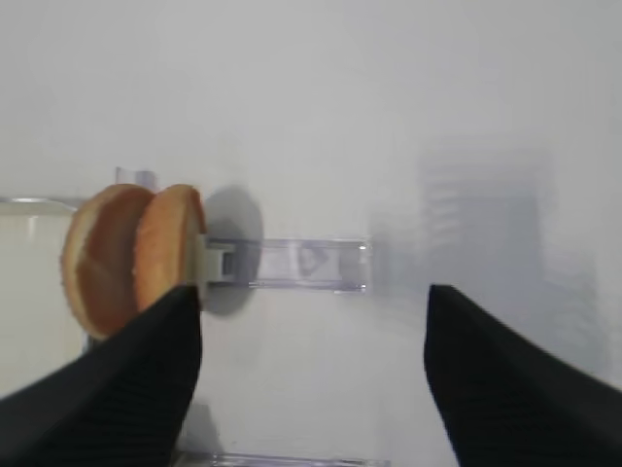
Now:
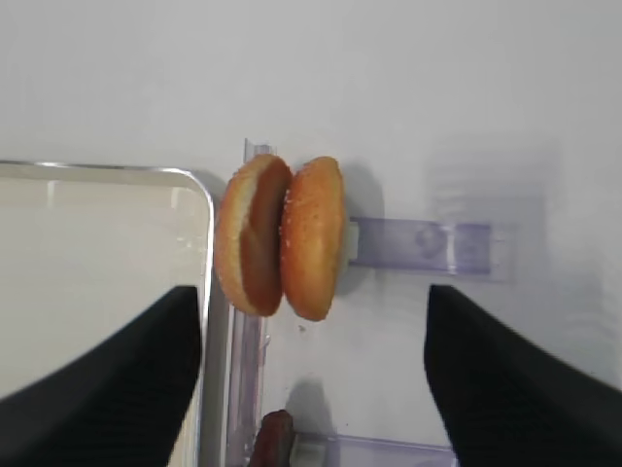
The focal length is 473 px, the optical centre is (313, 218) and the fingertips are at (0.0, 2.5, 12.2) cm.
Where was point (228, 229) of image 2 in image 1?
[68, 261]
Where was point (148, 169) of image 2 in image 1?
[8, 200]
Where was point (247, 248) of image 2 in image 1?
[89, 278]
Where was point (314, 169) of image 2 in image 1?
[160, 198]
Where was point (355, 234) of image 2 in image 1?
[216, 257]
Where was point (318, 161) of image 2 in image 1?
[169, 189]
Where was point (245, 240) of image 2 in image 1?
[85, 271]
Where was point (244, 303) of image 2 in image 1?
[93, 331]
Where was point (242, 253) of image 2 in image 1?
[82, 284]
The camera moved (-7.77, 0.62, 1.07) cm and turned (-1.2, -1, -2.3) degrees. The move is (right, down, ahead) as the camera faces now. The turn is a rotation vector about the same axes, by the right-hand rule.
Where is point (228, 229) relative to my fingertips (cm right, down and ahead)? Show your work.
In image 1: (68, 261)
Lens distortion: small
Without the rotation = (68, 261) rotated by (1.2, 1, 2.3) degrees = (77, 241)
Disparity in x = 77 - 228 = -151 px
Pixels from centre = 77 - 313 = -236 px
Depth = (focal length * move right - pixels from centre * move ahead) / disparity = (473 * (-7.77) - (-236) * 1.07) / (-151) = (-3675.21 - (-252.52)) / (-151) = -3422.69 / (-151) = 22.7 cm
Right of the camera = (x - centre x) * depth / focal length = (228 - 313) * 22.7 / 473 = -4.1 cm
Down from the camera = (y - centre y) * depth / focal length = (229 - 218) * 22.7 / 473 = 0.5 cm
From the fingertips = (right, down, depth) - fingertips = (-4.1, 0.5, 22.7) - (0.0, 2.5, 12.2) = (-4.1, -2.0, 10.5) cm
Between the fingers? no
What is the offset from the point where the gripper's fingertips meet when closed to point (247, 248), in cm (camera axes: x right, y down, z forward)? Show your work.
In image 1: (89, 278)
Lens distortion: small
Without the rotation = (89, 278) rotated by (1.2, 1, 2.3) degrees = (98, 259)
Disparity in x = 98 - 247 = -149 px
Pixels from centre = 98 - 313 = -215 px
Depth = (focal length * move right - pixels from centre * move ahead) / disparity = (473 * (-7.77) - (-215) * 1.07) / (-149) = (-3675.21 - (-230.05)) / (-149) = -3445.16 / (-149) = 23.1 cm
Right of the camera = (x - centre x) * depth / focal length = (247 - 313) * 23.1 / 473 = -3.2 cm
Down from the camera = (y - centre y) * depth / focal length = (248 - 218) * 23.1 / 473 = 1.5 cm
From the fingertips = (right, down, depth) - fingertips = (-3.2, 1.5, 23.1) - (0.0, 2.5, 12.2) = (-3.2, -1.0, 10.9) cm
Between the fingers? no
